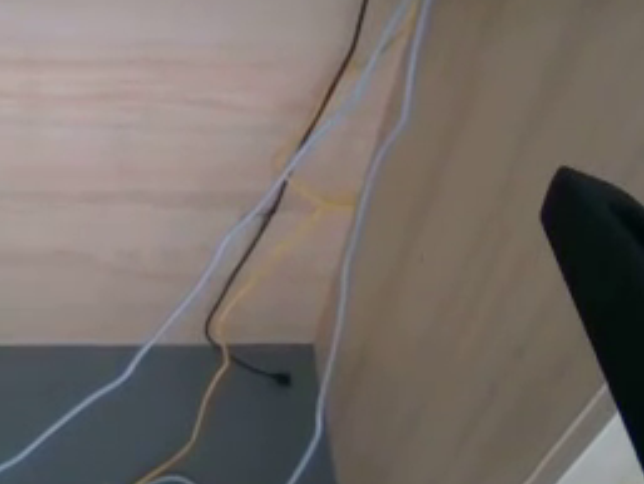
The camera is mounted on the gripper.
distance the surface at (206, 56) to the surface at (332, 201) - 11 in
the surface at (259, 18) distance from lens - 34 in
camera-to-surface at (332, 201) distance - 42 in
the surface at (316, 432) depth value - 47 in
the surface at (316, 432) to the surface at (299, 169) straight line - 16 in
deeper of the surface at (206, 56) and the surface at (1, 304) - The surface at (1, 304)
